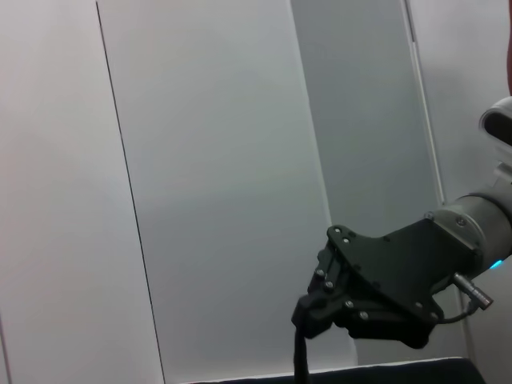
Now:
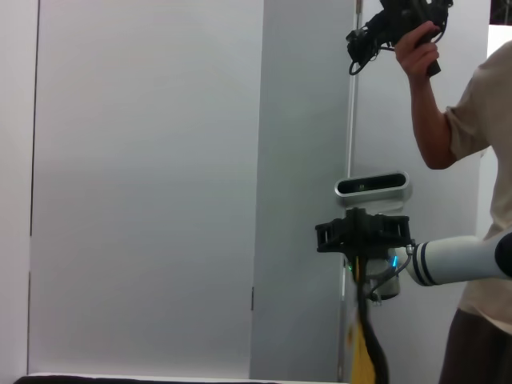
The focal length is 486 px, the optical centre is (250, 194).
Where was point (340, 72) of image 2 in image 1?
[399, 56]
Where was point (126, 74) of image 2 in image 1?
[190, 118]
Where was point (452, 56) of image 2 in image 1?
out of view
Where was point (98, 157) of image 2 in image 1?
[183, 193]
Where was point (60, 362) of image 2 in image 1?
[190, 371]
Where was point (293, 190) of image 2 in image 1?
[379, 181]
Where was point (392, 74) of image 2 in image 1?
[453, 43]
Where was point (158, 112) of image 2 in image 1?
[223, 143]
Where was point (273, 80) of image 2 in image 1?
[335, 82]
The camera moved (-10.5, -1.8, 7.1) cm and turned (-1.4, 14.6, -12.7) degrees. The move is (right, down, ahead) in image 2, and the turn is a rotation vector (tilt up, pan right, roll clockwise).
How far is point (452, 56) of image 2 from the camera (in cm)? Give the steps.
In image 1: out of view, so can't triangulate
Depth by eye ~ 126.9 cm
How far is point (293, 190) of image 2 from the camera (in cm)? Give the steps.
In image 1: (379, 181)
Lens distortion: small
Without the rotation = (379, 181) rotated by (1.4, -14.6, 12.7) degrees = (254, 184)
Disparity in x = 254 - 293 = -39 px
Pixels from centre = 254 - 250 = 4 px
Depth = (focal length * move right - pixels from centre * move ahead) / disparity = (486 * (-10.5) - 4 * 7.1) / (-39) = (-5103 - 28.4) / (-39) = -5131.4 / (-39) = 131.6 cm
